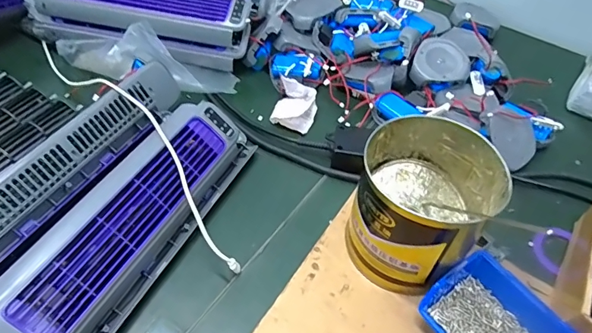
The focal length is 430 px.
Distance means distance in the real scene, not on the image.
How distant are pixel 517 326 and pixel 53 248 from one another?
40.6 centimetres

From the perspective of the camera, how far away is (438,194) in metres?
0.438

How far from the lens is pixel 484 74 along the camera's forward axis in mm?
582

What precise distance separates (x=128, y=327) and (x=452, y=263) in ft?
0.964

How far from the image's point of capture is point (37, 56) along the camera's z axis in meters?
0.589

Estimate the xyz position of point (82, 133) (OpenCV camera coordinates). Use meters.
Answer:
(-0.220, -0.034, 0.448)

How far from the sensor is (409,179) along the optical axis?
43.7 cm

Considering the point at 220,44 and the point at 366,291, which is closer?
the point at 366,291

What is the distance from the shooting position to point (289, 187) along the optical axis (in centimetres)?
49.5

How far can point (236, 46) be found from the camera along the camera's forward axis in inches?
23.32

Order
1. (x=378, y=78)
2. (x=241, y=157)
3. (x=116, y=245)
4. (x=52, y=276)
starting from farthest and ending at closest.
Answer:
(x=378, y=78) → (x=241, y=157) → (x=116, y=245) → (x=52, y=276)

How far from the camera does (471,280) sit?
0.412 m

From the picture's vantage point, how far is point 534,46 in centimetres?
67.7

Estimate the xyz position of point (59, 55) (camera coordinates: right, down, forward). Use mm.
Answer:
(-325, -153, 595)

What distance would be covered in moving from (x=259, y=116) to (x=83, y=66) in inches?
10.60

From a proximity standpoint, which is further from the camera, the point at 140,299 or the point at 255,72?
the point at 255,72

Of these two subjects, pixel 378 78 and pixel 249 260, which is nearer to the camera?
pixel 249 260

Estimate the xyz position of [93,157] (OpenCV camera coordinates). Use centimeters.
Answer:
(-20.8, -0.9, 44.4)

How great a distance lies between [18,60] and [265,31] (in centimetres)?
32.9

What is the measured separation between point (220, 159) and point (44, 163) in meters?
0.169

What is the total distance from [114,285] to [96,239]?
4.2 cm

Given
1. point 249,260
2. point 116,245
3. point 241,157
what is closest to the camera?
point 116,245

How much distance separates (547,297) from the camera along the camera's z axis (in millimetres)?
418
